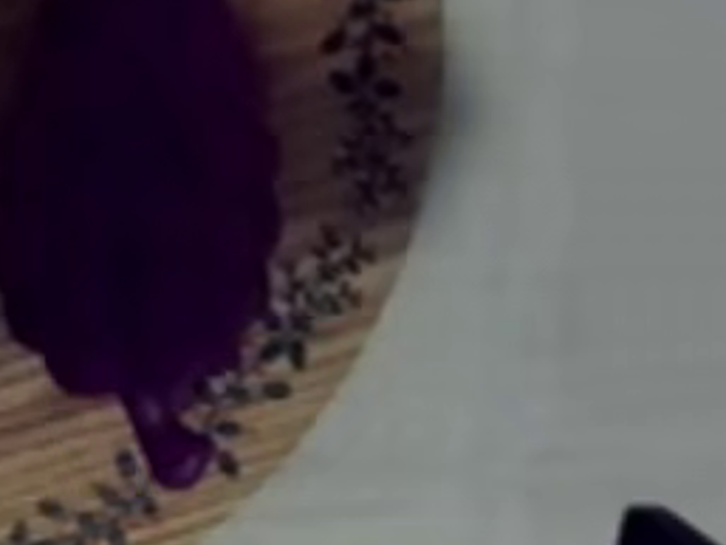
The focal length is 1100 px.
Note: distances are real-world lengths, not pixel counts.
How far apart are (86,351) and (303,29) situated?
94mm

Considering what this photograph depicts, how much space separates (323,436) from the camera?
0.293 m

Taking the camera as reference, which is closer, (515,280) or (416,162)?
(416,162)

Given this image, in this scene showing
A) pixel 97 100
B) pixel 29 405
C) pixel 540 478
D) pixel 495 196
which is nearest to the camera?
pixel 97 100

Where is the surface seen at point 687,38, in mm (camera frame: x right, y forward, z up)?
(94, 304, 68)

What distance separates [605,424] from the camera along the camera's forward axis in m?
0.326

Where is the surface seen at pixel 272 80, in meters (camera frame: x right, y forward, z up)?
(-0.021, 0.260, 0.046)

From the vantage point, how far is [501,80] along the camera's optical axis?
0.287m

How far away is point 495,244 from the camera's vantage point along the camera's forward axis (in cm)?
29.7

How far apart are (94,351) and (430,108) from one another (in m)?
0.105

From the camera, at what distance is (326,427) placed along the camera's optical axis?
11.51 inches

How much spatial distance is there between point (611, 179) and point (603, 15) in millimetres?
47

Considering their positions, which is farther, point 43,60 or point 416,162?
point 416,162

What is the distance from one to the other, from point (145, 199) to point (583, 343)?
0.150 m

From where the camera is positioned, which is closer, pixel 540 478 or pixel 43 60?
pixel 43 60

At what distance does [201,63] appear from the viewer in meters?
0.223

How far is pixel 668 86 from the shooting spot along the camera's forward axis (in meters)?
0.306

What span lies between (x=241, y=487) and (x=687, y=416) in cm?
14.8

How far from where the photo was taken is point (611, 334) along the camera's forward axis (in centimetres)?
31.9

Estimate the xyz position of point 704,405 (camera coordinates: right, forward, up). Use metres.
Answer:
(0.110, 0.339, -0.042)

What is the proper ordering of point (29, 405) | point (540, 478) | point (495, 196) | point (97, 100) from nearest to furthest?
1. point (97, 100)
2. point (29, 405)
3. point (495, 196)
4. point (540, 478)

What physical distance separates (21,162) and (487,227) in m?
0.128

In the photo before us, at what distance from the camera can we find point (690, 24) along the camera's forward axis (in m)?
0.304
